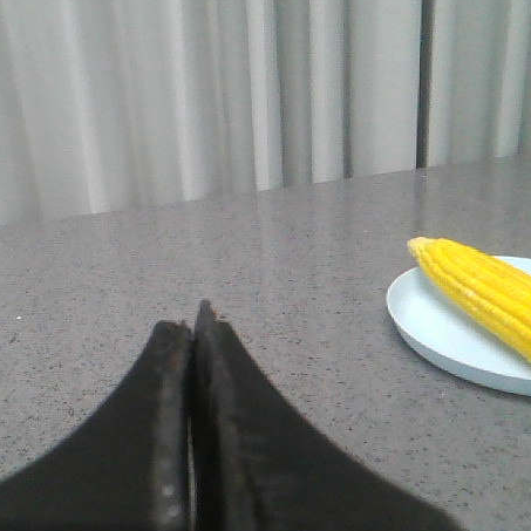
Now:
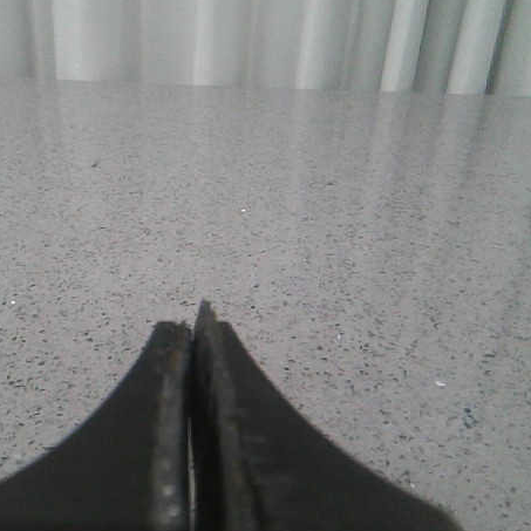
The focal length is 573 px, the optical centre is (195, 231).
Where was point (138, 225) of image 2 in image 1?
[61, 408]
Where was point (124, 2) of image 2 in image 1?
[15, 155]
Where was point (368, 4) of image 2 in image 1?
[231, 123]
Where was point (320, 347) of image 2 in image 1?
hidden
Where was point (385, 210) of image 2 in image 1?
[267, 341]
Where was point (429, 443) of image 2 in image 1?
out of view
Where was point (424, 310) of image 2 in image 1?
hidden
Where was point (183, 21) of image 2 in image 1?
[73, 163]
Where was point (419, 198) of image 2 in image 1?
[294, 321]
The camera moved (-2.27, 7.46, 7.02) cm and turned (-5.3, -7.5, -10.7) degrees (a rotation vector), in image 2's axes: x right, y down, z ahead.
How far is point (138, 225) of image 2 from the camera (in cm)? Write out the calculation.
Match in image 1: (61, 408)
Lens distortion: small
Corrected for the turn = (61, 408) rotated by (5.3, 7.5, 10.7) degrees = (116, 328)
Disparity in y = 328 - 225 = 103 px
Pixels from centre = 328 - 231 = 97 px
Depth = (focal length × move down - pixels from centre × move ahead) / disparity = (573 × 7.46 - 97 × 7.02) / 103 = (4274.58 - 680.94) / 103 = 3593.64 / 103 = 34.9 cm
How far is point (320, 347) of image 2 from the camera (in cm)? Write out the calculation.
Match in image 1: hidden, so can't triangulate
Depth ≈ 24.9 cm
